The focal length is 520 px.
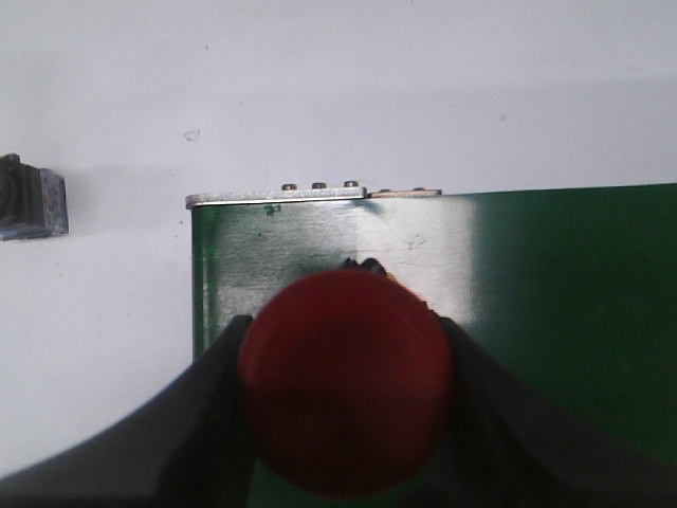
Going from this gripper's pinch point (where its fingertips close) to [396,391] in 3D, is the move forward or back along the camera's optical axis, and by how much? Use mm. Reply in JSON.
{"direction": "back", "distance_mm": 24}

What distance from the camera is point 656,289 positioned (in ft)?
0.733

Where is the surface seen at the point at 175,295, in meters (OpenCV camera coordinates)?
(-0.092, 0.035, 0.292)

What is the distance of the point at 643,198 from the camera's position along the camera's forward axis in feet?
0.750

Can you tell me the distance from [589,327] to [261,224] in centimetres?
14.6

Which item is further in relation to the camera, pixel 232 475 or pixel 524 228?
pixel 524 228

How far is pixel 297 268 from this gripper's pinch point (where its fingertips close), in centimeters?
11.3

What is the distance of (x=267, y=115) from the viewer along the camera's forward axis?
306 millimetres

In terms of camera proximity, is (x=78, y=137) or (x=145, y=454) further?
(x=78, y=137)

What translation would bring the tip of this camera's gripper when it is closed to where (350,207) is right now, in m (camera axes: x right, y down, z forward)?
(0.005, -0.044, 0.112)

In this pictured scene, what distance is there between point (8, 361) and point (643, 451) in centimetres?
31.5

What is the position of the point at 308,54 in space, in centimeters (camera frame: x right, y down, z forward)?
(-1.8, -10.6, 31.1)

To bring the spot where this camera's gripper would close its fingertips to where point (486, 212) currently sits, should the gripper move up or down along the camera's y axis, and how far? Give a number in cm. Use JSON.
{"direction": "up", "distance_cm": 4.2}

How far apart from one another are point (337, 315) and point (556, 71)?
0.273m

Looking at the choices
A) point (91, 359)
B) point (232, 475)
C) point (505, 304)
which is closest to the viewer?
point (232, 475)

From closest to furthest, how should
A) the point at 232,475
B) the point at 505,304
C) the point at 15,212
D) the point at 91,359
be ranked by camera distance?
the point at 232,475 < the point at 505,304 < the point at 15,212 < the point at 91,359

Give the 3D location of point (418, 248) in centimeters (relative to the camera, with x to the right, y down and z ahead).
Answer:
(3.4, 0.7, 22.7)

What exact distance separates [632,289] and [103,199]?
10.76 inches

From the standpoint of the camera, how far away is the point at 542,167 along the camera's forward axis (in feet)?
0.989

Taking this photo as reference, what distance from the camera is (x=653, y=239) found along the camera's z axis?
22.6 centimetres

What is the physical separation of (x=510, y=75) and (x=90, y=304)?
0.898ft

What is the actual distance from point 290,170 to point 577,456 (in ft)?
0.834

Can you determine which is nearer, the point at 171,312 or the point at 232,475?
the point at 232,475

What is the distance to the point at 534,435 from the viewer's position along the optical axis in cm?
6.8

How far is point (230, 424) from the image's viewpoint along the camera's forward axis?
86 millimetres

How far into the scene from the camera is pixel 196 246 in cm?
22.9

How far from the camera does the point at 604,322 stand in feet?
0.729
